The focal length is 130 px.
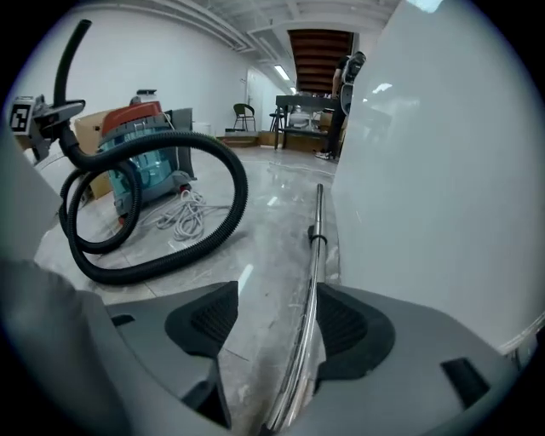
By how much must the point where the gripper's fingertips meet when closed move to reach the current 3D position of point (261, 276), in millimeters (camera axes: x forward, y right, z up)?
(147, -21, -64)

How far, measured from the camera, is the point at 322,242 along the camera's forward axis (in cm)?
28.5

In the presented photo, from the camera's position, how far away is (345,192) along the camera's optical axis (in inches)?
15.67

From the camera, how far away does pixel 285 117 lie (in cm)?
195.5

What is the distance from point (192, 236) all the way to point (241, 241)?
0.14 metres

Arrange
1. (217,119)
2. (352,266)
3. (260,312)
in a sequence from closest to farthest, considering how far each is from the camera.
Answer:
(260,312) → (352,266) → (217,119)

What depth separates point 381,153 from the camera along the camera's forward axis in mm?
185

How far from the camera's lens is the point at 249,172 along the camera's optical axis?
2.699 ft

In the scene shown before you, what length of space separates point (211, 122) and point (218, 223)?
2.96 m

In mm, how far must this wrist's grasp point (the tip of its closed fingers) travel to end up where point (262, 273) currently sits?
164

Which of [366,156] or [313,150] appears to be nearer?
[366,156]

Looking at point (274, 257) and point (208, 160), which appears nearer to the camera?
point (274, 257)

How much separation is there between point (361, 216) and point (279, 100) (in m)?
2.15

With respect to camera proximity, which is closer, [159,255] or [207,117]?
[159,255]

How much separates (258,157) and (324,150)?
3.366 feet

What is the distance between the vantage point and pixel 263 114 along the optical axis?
12.790 feet

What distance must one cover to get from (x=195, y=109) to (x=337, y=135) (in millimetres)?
2489

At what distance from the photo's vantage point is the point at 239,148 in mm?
1956

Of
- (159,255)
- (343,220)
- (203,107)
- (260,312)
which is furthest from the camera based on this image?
(203,107)

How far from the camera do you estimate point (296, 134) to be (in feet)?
6.73

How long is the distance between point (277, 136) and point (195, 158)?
4.125 feet

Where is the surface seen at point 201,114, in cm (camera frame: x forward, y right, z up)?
(188.0, -140.7, 202.4)

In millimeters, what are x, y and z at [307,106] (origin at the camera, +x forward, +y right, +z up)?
(1420, 460, 1576)

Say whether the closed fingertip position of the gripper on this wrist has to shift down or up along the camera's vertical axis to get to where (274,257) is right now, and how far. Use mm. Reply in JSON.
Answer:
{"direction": "down", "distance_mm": 36}

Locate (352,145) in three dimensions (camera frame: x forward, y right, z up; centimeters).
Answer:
(38.4, 27.7, 26.6)

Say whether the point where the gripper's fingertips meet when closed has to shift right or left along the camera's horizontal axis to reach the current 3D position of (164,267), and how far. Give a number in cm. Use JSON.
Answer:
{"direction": "left", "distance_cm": 22.8}

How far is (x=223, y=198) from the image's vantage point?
0.51 m
